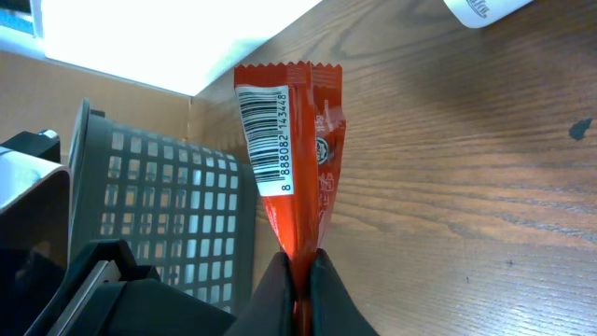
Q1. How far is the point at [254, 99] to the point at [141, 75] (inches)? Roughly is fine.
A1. 33

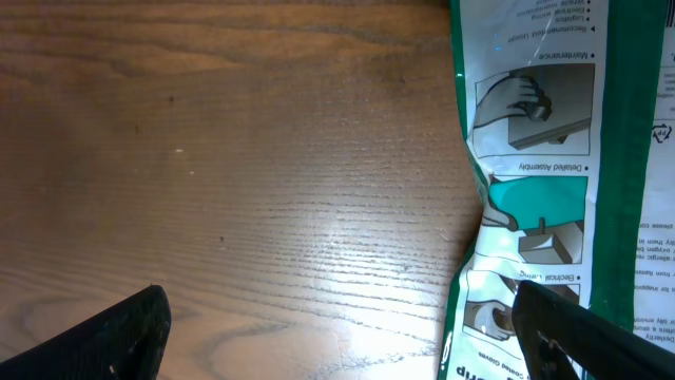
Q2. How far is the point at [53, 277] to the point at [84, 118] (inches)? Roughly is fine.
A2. 6

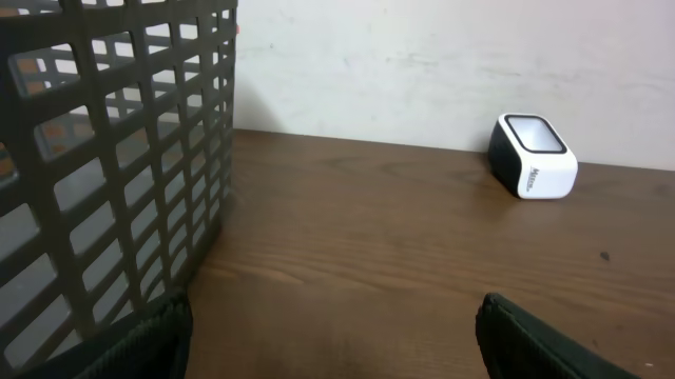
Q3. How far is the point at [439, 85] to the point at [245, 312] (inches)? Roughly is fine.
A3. 18

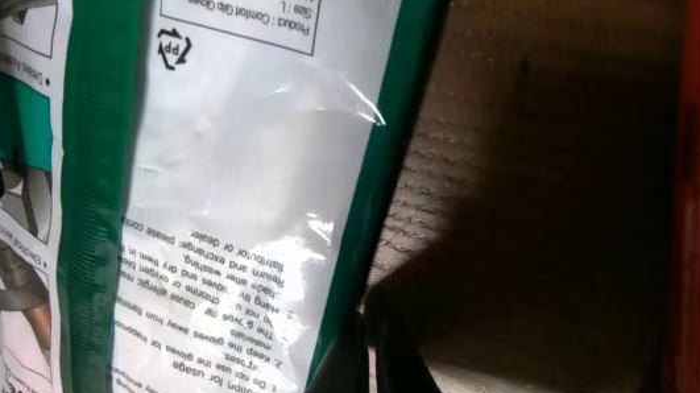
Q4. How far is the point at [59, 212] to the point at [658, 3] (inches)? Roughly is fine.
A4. 5

